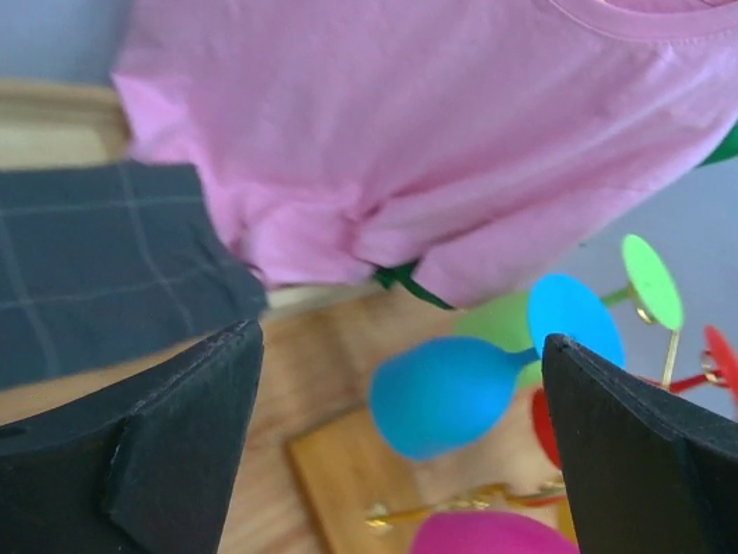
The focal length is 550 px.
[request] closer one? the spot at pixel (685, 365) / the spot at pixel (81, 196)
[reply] spot at pixel (81, 196)
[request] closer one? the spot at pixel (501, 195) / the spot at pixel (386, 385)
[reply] spot at pixel (386, 385)
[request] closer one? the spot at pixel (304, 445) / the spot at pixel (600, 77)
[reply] spot at pixel (600, 77)
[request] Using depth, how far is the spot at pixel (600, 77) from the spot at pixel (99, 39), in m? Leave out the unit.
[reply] 0.430
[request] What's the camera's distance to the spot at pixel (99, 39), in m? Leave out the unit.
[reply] 0.496
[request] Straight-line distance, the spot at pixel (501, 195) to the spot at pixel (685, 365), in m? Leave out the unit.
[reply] 0.535
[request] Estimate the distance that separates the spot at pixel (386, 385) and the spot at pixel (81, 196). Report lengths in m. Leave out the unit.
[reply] 0.300
